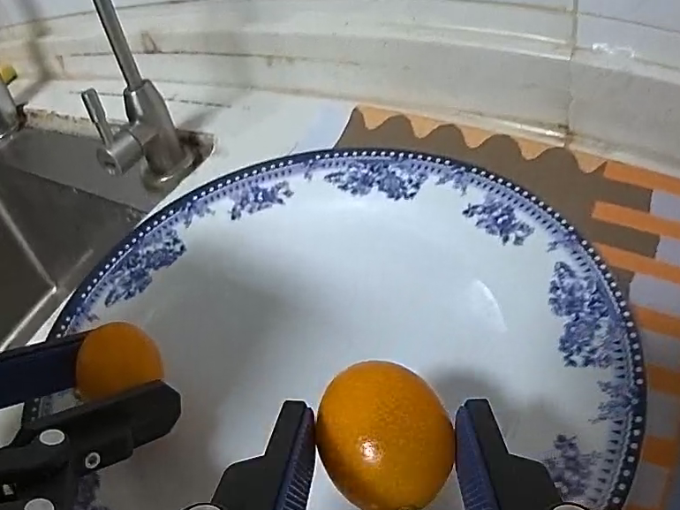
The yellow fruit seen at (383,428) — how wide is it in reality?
Approx. 0.029 metres.
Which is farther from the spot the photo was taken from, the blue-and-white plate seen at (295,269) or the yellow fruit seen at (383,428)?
The blue-and-white plate.
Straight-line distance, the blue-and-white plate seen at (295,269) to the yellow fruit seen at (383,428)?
Approx. 0.113 metres.
